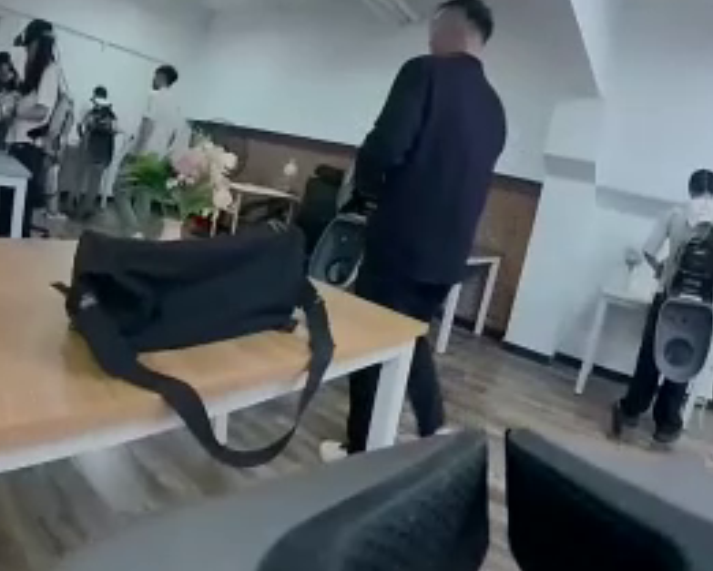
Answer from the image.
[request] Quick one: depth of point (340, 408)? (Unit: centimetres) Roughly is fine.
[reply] Around 199 centimetres.
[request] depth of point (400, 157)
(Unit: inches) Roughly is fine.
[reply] Depth: 45 inches.
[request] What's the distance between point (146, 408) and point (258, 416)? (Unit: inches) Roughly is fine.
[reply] Just about 55 inches.
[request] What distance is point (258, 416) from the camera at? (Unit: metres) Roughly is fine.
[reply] Somewhere near 1.83 metres.
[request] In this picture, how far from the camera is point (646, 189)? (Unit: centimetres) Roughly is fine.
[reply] The depth is 239 centimetres.
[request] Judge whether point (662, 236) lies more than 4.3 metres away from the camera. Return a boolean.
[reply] False
